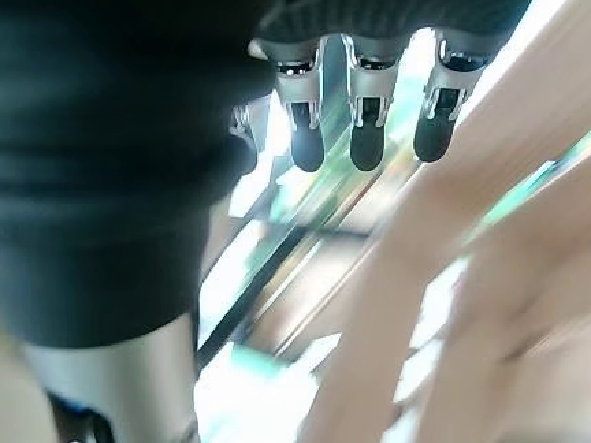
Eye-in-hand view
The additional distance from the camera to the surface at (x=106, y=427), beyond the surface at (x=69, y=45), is 3.4 centimetres.
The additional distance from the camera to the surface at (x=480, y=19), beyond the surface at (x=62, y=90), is 4.4 centimetres.
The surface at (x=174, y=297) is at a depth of 7.3 centimetres.
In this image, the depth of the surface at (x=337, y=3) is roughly 8.1 centimetres.
